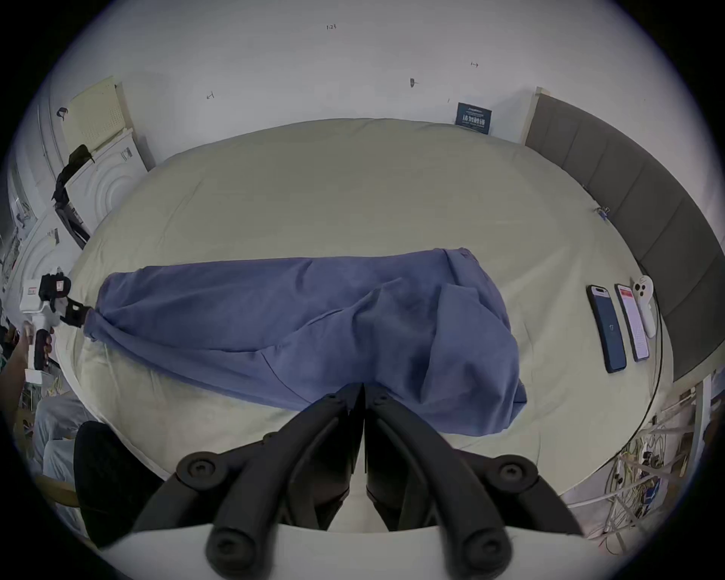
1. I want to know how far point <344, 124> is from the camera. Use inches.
25.7 inches
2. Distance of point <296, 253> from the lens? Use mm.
258 millimeters
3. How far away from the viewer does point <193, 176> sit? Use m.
0.467 meters
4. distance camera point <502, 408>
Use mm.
119 millimeters
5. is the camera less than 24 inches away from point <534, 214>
yes
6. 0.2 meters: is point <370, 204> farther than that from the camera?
yes
